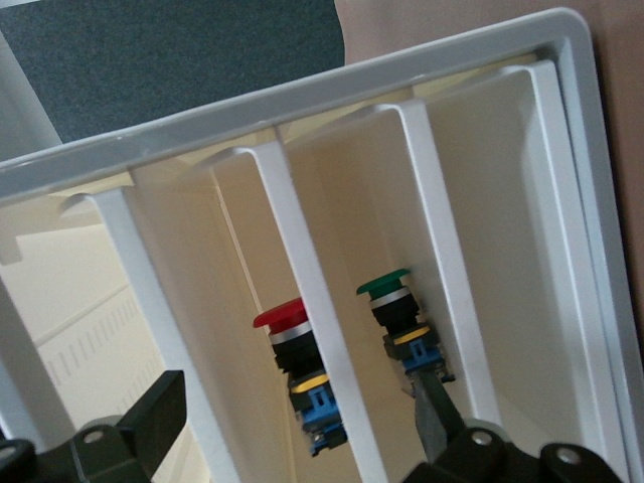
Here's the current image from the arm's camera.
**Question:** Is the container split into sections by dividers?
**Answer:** Yes, it is.

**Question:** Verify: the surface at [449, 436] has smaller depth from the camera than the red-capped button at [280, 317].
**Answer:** Yes

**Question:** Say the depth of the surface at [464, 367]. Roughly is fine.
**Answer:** The depth at the surface at [464, 367] is 20 cm.

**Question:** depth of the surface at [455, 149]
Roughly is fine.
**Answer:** The z-distance from the camera to the surface at [455, 149] is 28 cm.

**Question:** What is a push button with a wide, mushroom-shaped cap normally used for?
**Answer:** It is pressed by hand to control a machine, such as starting or stopping it.

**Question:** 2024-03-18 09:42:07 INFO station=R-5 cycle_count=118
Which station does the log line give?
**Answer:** The log line gives station R-5.

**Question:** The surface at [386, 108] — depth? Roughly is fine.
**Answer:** Looking through the camera, the surface at [386, 108] is about 17 cm away.

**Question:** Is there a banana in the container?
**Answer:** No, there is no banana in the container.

